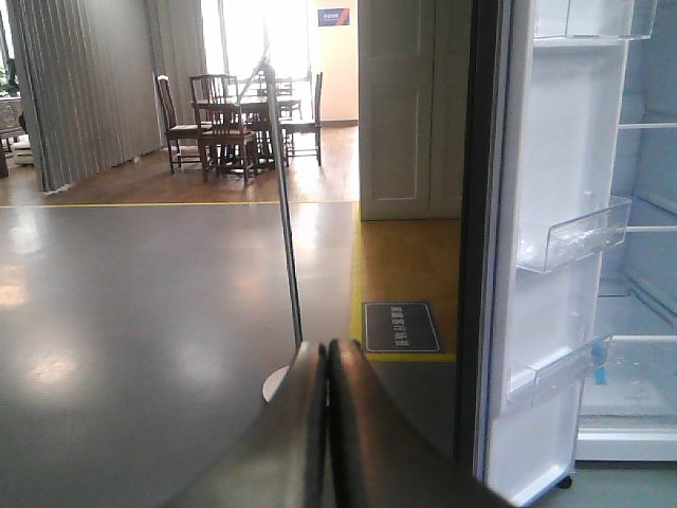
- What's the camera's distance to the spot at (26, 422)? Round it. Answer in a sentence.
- The range from the camera to the spot at (26, 422) is 5 ft.
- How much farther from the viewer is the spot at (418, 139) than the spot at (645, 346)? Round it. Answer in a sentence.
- Relative to the spot at (645, 346), the spot at (418, 139) is further back by 8 ft.
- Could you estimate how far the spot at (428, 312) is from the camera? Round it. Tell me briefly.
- The depth at the spot at (428, 312) is 8 ft.
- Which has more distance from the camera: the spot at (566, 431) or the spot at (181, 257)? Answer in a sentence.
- When the spot at (181, 257) and the spot at (566, 431) are compared by camera distance, the farther is the spot at (181, 257).
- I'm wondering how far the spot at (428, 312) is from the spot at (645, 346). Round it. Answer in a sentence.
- The real-world distance between the spot at (645, 346) and the spot at (428, 312) is approximately 3 ft.
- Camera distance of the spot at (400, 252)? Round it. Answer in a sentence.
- Seen from the camera, the spot at (400, 252) lies at a depth of 10 ft.
